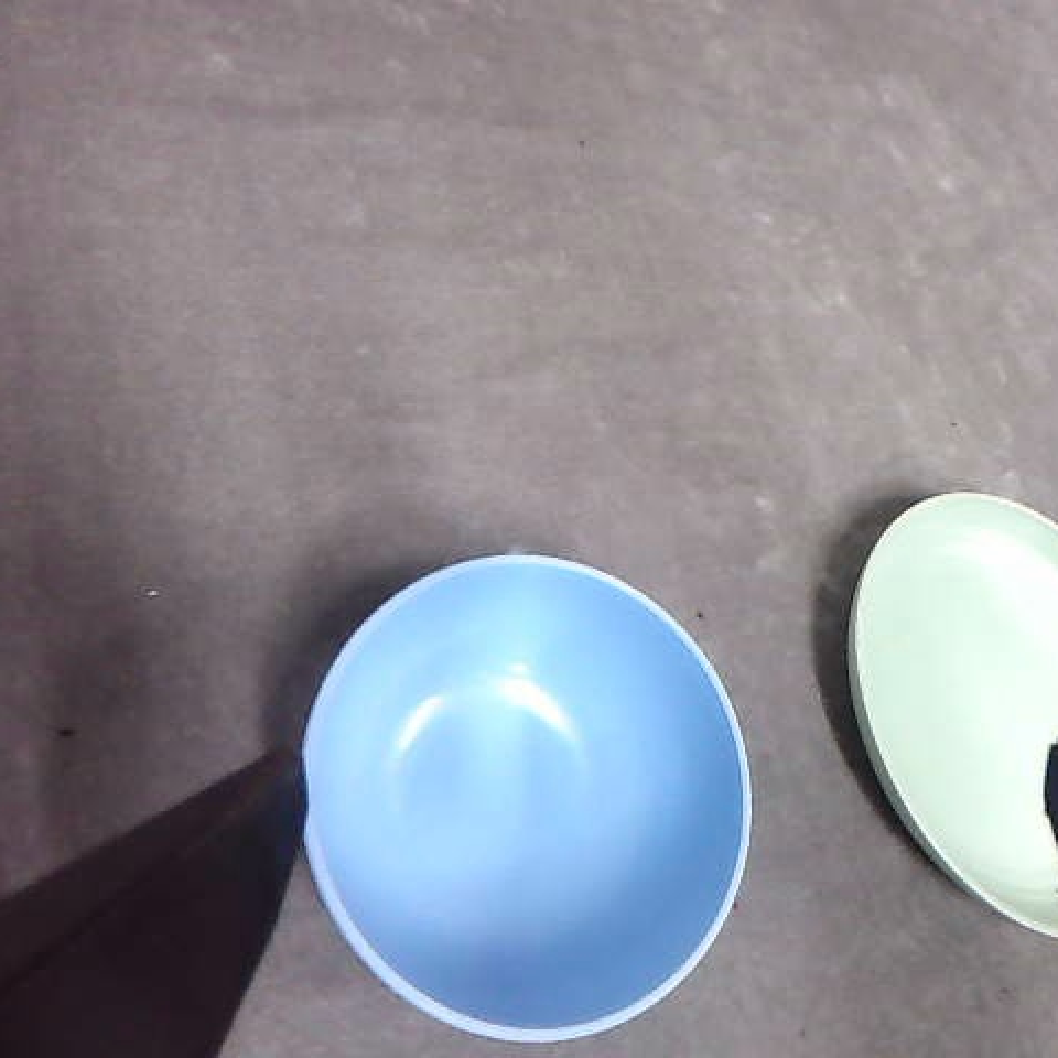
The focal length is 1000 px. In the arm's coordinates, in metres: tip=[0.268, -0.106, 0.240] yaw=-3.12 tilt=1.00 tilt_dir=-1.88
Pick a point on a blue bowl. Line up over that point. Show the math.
Blue bowl: pixel (527, 825)
Spot straight below the gripper: (383, 973)
Error right in the picture ≈ 0.048 m
Error up in the picture ≈ 0.053 m
Picture right, in the arm's axes = (cos(yaw), sin(yaw)) = (cos(-3.12), sin(-3.12)) = (-1.000, -0.022)
Picture up, in the arm's axes = (-sin(yaw), cos(yaw)) = (0.022, -1.000)
Move = error right × picture right + error up × picture up = 0.048 × (-1.000, -0.022) + 0.053 × (0.022, -1.000) = (-0.047, -0.054) m
New position = tip + move = (0.268, -0.106) + (-0.047, -0.054) = (0.221, -0.160) m
Length of the move = √((-0.047)² + (-0.054)²) = 0.072 m
Lined up before moving (within 0.02 m)? 0.072 ≥ 0.02, so no
